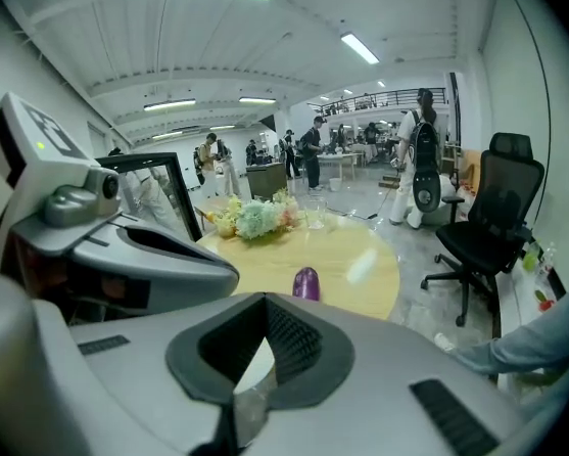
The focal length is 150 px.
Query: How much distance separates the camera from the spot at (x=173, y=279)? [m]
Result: 0.07 meters
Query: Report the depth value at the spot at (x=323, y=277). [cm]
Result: 32 centimeters
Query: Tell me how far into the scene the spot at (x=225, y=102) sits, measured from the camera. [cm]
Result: 359 centimeters
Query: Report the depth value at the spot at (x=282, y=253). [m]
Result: 0.41 meters
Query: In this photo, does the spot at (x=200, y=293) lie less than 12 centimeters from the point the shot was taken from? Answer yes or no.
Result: yes
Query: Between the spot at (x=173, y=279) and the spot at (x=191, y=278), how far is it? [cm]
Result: 1 centimeter
